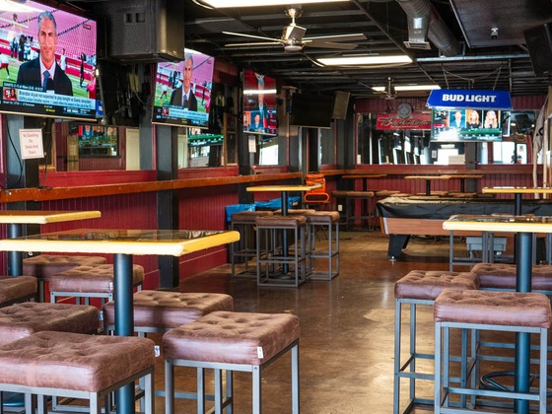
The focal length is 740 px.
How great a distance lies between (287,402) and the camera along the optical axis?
4.41 meters

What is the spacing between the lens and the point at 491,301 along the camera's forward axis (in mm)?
3484

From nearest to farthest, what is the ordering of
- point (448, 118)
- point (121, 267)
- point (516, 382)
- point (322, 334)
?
point (121, 267) → point (516, 382) → point (322, 334) → point (448, 118)

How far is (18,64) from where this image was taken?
18.0 ft

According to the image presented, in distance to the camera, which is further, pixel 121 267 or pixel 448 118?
pixel 448 118

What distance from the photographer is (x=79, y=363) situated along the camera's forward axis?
2.51m

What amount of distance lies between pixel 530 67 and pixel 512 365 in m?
7.54

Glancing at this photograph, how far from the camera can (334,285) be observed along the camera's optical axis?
8.56 meters

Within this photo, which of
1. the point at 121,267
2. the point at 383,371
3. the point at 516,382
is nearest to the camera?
the point at 121,267

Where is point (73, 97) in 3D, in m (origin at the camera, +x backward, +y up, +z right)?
(-6.14, 0.91, -1.68)

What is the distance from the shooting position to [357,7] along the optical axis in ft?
23.9

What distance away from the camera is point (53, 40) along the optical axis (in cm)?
588

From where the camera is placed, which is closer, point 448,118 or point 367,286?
point 367,286

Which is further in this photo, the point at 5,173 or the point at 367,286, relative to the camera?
the point at 367,286

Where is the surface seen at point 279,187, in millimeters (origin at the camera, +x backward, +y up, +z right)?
(-8898, 231, 41)

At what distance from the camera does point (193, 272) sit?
30.8 ft

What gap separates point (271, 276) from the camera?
9180 mm

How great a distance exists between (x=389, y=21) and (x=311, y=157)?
668 centimetres

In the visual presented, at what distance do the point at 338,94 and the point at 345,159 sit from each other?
2347mm

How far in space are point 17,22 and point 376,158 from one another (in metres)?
12.2

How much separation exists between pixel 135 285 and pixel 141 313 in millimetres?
1177

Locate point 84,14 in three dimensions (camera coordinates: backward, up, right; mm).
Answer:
(-6625, 1725, -1716)

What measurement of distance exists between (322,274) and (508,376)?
4746 mm
